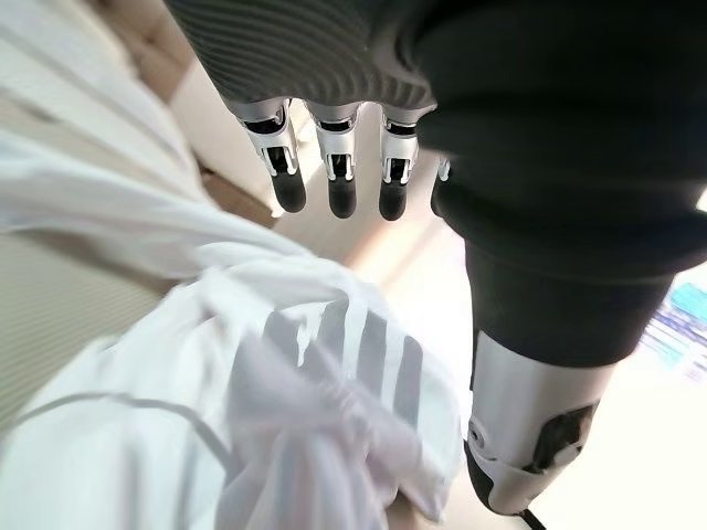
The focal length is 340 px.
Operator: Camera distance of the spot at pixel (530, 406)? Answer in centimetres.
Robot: About 6.7 cm from the camera.
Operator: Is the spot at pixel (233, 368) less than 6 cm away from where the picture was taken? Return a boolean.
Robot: False
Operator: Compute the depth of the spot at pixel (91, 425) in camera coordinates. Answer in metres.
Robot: The depth is 0.111 m.
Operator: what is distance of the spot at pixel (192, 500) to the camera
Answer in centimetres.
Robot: 10.9 cm, roughly.
